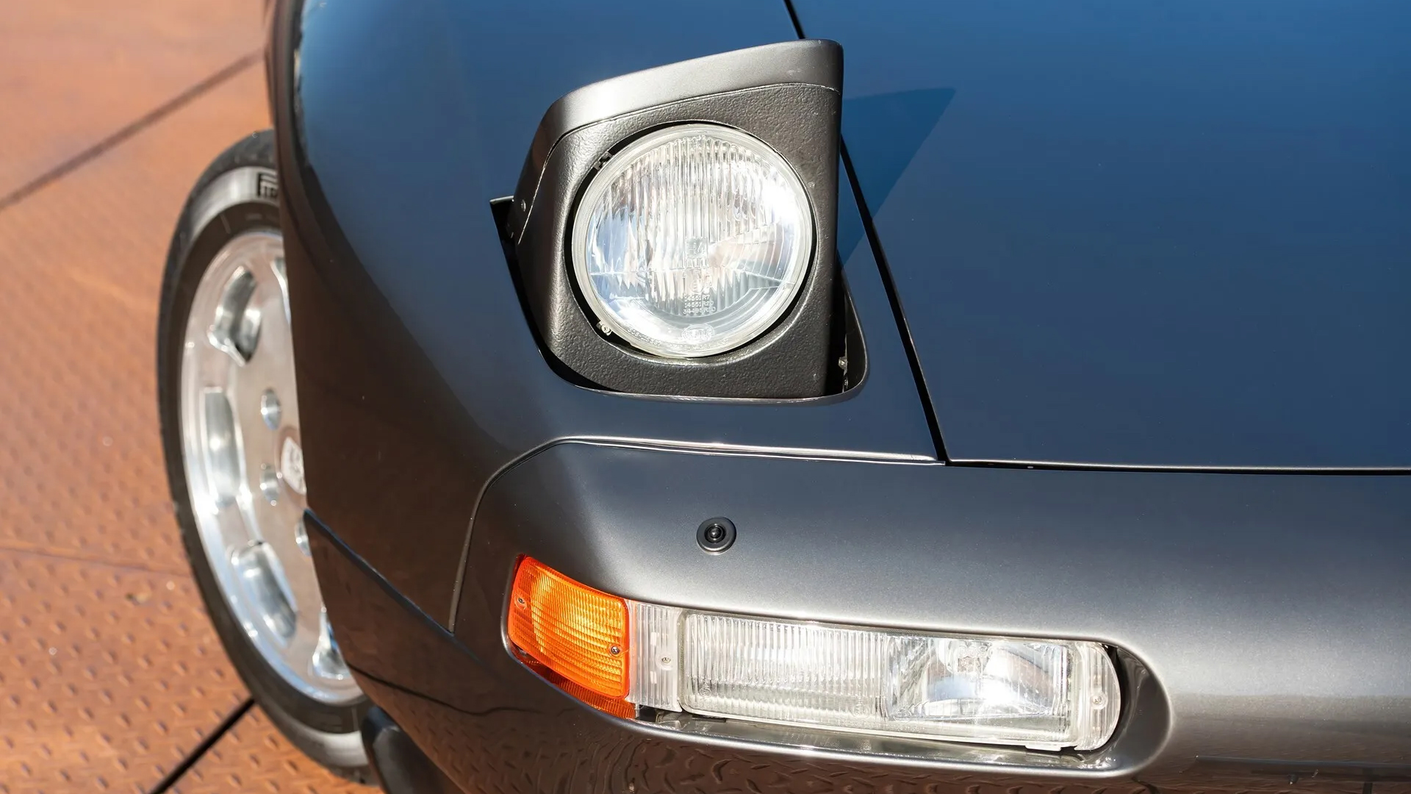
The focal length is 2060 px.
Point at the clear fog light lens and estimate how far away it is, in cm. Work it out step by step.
Pixel: (882, 681)
Edges: (636, 660), (1119, 703)
Apparent size = √((1119 − 636)² + (703 − 660)²) = 485 px
Physical size ≈ 32.5 cm
Depth = focal length × physical size ÷ apparent size = 2060 × 32.5 ÷ 485 = 138.0 cm
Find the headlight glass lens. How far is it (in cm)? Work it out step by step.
Pixel: (691, 240)
Edges: (587, 300), (796, 179)
Apparent size = √((796 − 587)² + (300 − 179)²) = 241 px
Physical size ≈ 17.1 cm
Depth = focal length × physical size ÷ apparent size = 2060 × 17.1 ÷ 241 = 146.2 cm
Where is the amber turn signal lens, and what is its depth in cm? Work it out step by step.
Pixel: (569, 628)
Edges: (515, 576), (625, 683)
Apparent size = √((625 − 515)² + (683 − 576)²) = 153 px
Physical size ≈ 10.6 cm
Depth = focal length × physical size ÷ apparent size = 2060 × 10.6 ÷ 153 = 142.7 cm
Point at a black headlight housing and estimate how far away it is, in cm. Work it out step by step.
Pixel: (648, 105)
Edges: (602, 387), (772, 45)
Apparent size = √((772 − 602)² + (387 − 45)²) = 382 px
Physical size ≈ 26.8 cm
Depth = focal length × physical size ÷ apparent size = 2060 × 26.8 ÷ 382 = 144.5 cm
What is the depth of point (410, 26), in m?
1.691
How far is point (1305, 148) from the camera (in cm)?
157.6
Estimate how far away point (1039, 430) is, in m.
1.410
